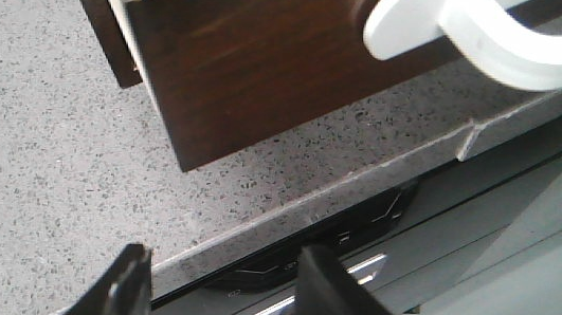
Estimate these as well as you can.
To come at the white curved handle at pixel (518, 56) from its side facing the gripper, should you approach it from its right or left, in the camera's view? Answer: Left
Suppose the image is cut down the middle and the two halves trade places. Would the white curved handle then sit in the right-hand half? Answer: No
